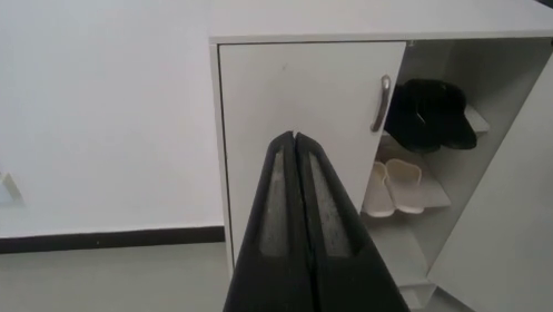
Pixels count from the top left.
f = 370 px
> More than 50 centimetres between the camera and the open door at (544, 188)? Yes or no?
yes
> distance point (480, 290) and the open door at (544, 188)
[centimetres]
Looks like 34.0 centimetres.
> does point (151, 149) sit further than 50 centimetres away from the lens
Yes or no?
yes
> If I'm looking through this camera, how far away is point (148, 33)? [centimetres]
Depth: 77.6 centimetres.
